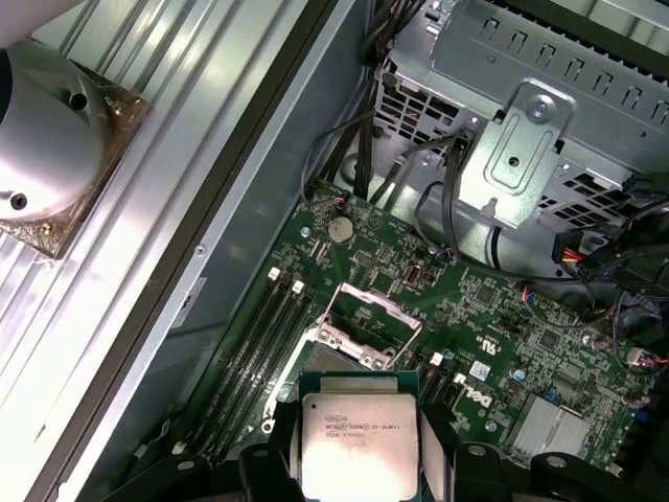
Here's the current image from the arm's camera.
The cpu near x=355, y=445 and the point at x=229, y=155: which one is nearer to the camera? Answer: The cpu near x=355, y=445.
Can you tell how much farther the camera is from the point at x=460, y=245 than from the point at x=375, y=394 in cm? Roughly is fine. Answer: 19 cm.
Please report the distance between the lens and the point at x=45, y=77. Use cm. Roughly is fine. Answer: 31 cm.
